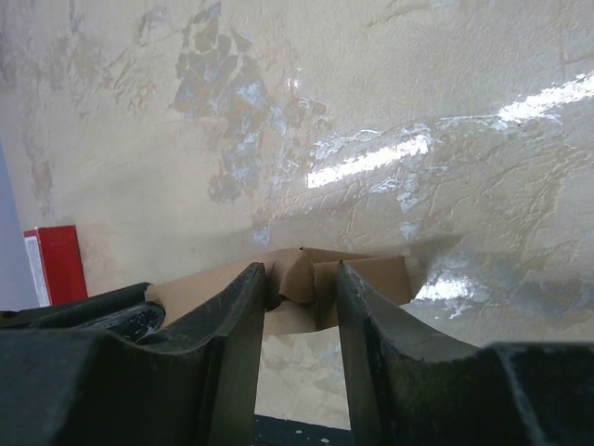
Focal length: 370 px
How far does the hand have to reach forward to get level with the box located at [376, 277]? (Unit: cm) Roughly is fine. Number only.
1
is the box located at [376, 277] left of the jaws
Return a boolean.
false
